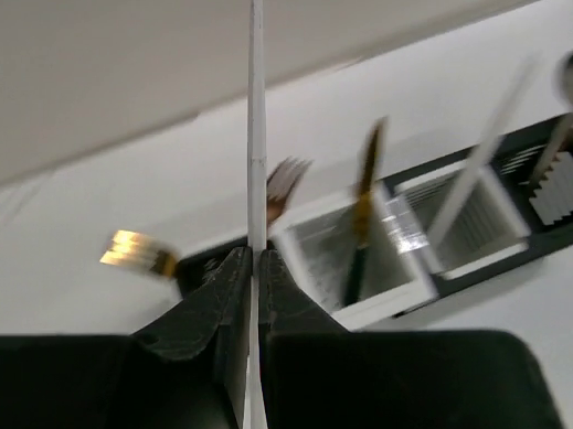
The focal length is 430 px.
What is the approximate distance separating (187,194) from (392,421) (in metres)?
0.473

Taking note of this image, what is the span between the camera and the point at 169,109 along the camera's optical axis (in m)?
0.496

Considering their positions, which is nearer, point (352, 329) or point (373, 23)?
point (352, 329)

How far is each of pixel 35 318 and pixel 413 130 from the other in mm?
470

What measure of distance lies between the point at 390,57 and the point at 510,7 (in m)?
0.200

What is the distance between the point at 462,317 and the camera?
45.1cm

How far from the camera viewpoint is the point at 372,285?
1.327 feet

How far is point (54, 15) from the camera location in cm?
32.8

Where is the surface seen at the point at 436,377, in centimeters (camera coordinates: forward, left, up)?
(3.2, -1.1, -1.2)

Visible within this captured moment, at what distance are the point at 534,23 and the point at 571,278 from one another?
349 millimetres

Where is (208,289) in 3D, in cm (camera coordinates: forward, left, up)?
(10.4, 1.9, -1.8)

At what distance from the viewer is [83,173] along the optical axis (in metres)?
0.490

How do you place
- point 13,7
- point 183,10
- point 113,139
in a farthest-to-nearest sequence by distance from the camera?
point 113,139 → point 183,10 → point 13,7

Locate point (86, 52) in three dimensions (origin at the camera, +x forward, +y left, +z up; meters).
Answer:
(0.373, 0.177, 0.144)

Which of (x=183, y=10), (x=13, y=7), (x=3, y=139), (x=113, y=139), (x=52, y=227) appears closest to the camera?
(x=13, y=7)

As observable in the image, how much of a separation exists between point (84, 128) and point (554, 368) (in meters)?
0.549

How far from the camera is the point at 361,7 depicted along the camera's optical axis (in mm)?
482

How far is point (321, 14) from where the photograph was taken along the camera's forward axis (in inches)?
18.29

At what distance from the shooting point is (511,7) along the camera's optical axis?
1.977 ft

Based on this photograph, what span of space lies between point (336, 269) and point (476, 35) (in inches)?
15.06

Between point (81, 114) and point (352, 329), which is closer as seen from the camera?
point (352, 329)

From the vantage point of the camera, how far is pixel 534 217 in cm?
35.1

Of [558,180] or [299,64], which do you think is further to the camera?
[299,64]
